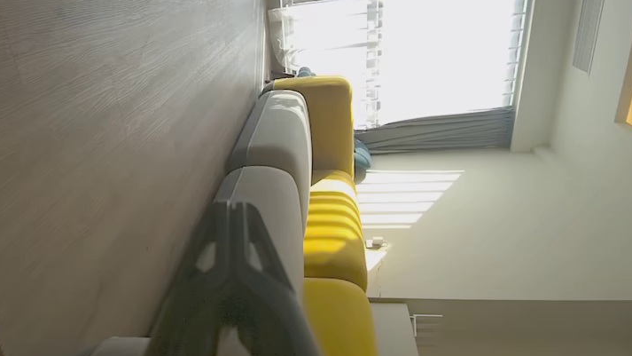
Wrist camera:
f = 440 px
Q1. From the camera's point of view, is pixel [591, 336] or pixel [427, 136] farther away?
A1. pixel [427, 136]

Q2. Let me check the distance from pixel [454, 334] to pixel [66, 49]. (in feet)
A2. 9

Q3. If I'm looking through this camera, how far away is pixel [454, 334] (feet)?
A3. 9

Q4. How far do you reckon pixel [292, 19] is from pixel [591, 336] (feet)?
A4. 11

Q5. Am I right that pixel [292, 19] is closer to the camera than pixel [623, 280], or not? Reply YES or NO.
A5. NO.

